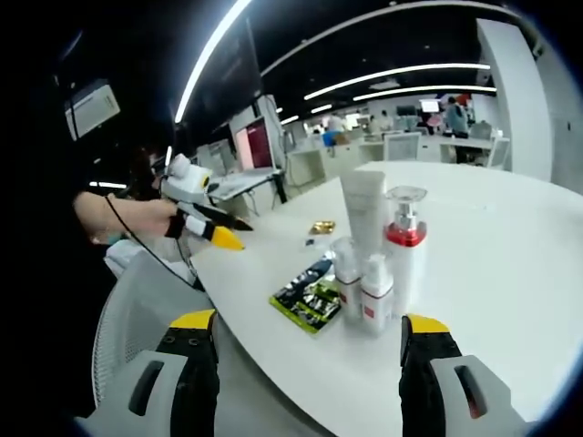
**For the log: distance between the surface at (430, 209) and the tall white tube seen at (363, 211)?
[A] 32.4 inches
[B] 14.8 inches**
B

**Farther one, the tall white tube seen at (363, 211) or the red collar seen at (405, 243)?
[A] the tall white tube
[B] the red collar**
A

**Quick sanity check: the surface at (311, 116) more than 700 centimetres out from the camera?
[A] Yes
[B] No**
B

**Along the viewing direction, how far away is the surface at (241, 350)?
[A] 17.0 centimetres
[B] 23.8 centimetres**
B

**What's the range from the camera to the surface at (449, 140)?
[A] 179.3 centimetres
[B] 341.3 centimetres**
A

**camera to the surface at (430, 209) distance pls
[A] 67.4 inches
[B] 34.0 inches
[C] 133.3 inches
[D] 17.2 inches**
D

